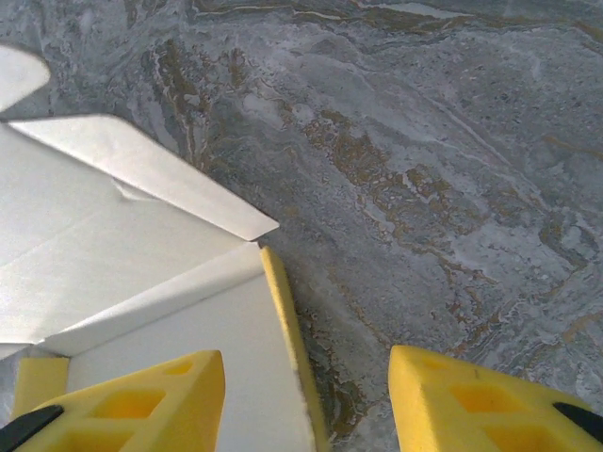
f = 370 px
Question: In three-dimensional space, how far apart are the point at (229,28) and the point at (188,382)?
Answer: 27.4 cm.

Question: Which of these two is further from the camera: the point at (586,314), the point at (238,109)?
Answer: The point at (238,109).

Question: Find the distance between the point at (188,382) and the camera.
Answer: 7.2 cm.

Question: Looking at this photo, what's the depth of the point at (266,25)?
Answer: 26.5 cm.

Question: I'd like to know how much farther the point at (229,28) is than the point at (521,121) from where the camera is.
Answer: 7.9 cm.

